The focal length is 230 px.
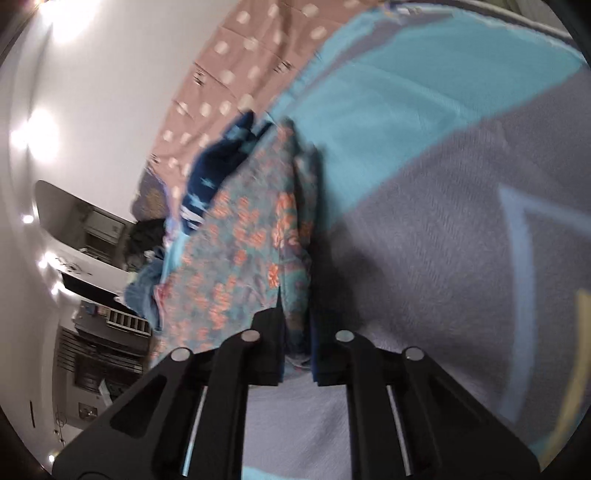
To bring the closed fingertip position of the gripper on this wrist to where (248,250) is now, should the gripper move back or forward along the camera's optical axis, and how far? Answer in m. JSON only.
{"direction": "forward", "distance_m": 0.086}

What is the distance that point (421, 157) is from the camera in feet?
0.386

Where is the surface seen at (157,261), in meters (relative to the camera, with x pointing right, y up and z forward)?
(-0.747, -0.149, 1.059)

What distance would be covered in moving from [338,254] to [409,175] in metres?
0.067

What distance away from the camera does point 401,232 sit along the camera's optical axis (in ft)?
0.369

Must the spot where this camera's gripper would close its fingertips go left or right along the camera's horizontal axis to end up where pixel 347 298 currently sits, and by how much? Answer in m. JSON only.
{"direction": "right", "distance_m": 0.028}

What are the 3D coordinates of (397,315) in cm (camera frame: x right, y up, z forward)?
(4.9, -3.9, 9.6)

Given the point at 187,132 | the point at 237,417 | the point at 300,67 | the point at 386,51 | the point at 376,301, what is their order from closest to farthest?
the point at 237,417 → the point at 376,301 → the point at 386,51 → the point at 300,67 → the point at 187,132

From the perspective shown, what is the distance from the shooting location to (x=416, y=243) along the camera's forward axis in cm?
10.3

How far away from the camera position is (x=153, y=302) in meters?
0.943

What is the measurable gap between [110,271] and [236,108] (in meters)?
3.092

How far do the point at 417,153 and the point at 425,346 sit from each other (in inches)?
4.33

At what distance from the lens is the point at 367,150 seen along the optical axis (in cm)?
15.7

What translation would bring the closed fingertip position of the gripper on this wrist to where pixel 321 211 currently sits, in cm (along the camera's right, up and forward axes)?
(1.8, 5.4, 4.1)

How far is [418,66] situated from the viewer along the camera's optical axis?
15.7 cm

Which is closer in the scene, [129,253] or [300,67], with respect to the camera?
[300,67]

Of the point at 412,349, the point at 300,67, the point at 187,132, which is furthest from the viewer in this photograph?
the point at 187,132

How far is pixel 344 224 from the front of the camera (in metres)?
0.147

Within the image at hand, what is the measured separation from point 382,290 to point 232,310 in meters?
0.142

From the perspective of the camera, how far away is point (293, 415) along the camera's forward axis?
0.363ft

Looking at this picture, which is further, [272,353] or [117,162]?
[117,162]

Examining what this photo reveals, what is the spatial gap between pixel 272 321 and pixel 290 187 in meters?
0.109

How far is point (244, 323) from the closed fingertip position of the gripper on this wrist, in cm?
6.9

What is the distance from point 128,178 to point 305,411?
188.1 centimetres

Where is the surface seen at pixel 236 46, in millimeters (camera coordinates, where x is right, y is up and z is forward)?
(-286, 899, 782)

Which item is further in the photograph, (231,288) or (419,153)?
(231,288)

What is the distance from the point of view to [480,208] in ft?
0.267
